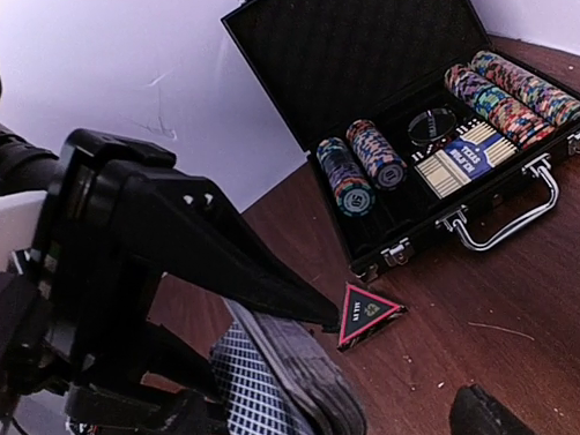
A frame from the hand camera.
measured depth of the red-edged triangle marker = 32.9 centimetres
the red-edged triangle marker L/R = right
